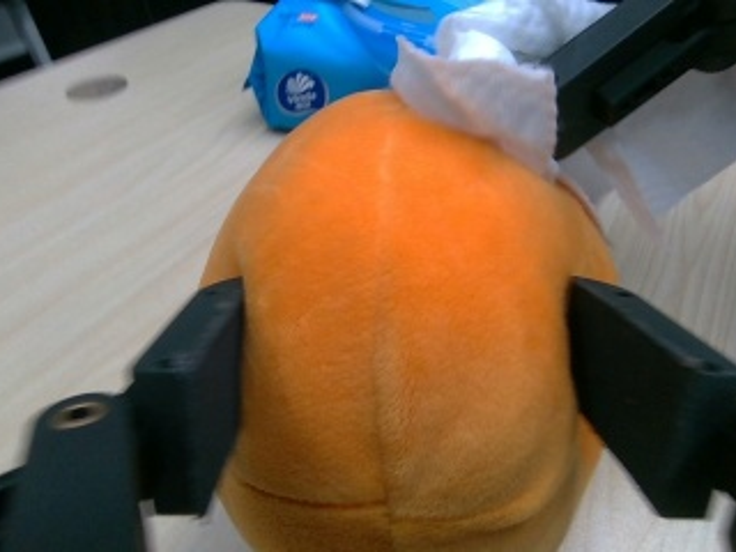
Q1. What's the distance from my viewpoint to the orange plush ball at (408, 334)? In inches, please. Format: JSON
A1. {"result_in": 2.9}

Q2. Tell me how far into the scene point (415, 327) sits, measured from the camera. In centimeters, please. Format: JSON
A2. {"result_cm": 7.4}

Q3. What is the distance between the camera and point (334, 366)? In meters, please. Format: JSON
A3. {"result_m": 0.075}

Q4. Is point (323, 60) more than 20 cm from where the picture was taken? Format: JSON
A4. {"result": true}

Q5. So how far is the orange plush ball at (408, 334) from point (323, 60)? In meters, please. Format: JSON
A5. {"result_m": 0.270}

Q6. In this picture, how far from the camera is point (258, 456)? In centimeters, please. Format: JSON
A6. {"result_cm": 8.1}

